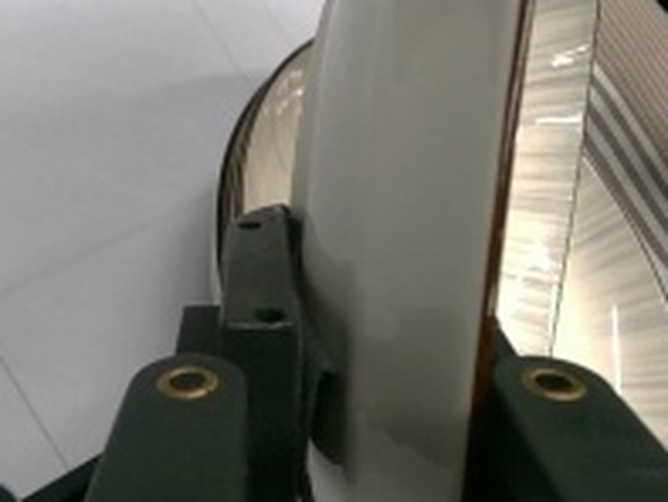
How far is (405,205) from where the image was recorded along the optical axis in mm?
73

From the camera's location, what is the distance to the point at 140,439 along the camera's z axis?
0.210 feet

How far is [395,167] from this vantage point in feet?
0.240

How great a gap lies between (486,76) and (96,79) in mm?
247

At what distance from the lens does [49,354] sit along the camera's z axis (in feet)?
0.715

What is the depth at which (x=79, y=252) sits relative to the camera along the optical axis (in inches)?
9.64

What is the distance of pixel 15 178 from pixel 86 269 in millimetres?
39

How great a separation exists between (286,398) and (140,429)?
0.021m

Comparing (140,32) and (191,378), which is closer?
(191,378)

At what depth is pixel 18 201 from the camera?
0.227 m

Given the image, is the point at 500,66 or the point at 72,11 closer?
the point at 500,66

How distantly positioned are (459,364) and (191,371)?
27mm

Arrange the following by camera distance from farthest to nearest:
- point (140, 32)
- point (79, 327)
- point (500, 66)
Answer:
1. point (140, 32)
2. point (79, 327)
3. point (500, 66)

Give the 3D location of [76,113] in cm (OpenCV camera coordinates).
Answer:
(-9.7, -5.1, 26.6)

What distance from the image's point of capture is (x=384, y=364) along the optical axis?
7.6cm

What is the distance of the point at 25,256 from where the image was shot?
0.223 metres

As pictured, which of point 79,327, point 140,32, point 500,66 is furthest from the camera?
point 140,32

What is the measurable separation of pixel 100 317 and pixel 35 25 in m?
0.113

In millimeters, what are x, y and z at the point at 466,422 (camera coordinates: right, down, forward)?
(13, 17, 74)

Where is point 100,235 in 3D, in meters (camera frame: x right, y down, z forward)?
(-0.084, -0.005, 0.257)

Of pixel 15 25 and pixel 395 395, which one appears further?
pixel 15 25

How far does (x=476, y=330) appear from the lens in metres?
0.072
